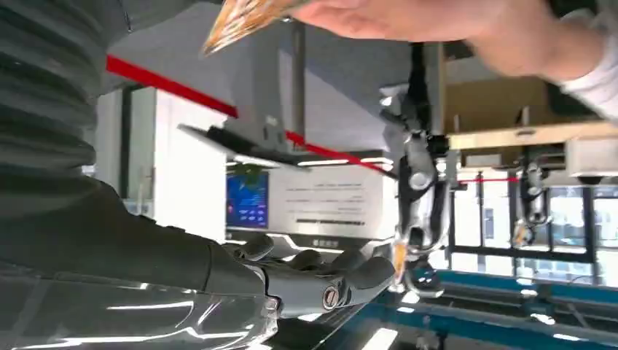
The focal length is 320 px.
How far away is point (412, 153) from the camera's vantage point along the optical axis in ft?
5.168

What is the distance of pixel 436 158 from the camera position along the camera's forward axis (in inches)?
67.20

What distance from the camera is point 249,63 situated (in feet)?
3.892

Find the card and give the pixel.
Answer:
(241, 17)

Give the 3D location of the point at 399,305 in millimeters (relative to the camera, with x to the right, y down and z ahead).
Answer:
(1256, 1791, 4386)

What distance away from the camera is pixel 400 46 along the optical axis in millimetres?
2423

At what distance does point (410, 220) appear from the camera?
5.164 ft

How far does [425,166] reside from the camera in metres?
1.541

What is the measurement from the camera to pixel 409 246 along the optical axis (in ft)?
5.358

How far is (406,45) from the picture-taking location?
2.405 meters

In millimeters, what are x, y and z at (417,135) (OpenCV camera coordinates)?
(546, -212, 1591)
